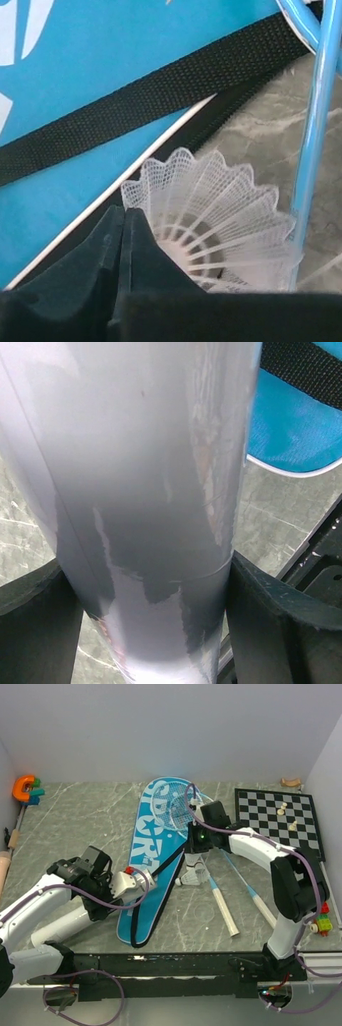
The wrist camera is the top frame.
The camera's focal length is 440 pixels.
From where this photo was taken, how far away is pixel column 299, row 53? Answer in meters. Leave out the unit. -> 0.169
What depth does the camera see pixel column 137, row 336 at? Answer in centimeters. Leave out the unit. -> 3.1
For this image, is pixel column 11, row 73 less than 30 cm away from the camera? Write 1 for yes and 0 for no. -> 1
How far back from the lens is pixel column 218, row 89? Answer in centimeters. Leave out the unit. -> 17.6
